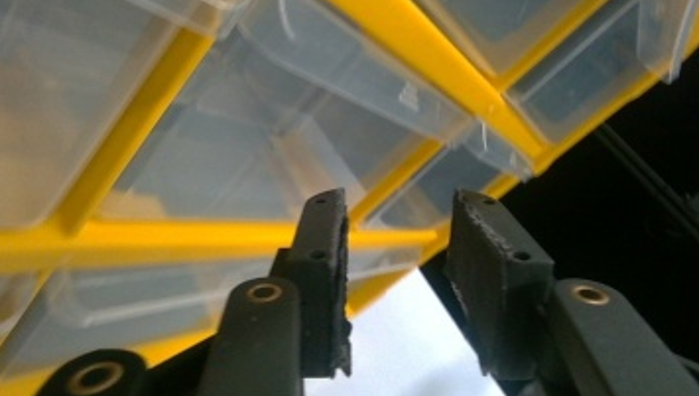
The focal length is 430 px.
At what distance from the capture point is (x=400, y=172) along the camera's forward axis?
0.203 metres

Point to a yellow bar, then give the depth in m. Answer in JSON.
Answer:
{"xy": [190, 239], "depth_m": 0.143}

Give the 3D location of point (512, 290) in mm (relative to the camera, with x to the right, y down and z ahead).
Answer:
(29, 17, 75)

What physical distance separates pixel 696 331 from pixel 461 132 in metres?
1.506

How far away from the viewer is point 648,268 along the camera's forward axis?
132.7 cm

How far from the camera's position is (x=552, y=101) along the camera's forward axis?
221mm

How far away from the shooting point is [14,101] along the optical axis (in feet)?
0.275

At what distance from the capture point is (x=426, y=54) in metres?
0.126

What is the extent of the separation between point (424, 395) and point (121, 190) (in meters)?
0.331

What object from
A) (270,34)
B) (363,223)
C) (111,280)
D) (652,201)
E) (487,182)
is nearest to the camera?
(270,34)

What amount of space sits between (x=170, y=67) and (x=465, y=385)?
0.428 m

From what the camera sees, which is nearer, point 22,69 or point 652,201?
point 22,69

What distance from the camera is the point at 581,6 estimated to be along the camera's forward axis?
0.165m

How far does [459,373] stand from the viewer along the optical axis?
432 mm

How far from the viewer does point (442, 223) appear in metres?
0.301

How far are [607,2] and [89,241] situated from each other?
0.200 m

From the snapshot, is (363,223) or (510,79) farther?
(363,223)

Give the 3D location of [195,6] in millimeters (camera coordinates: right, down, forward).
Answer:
(-26, -33, 74)
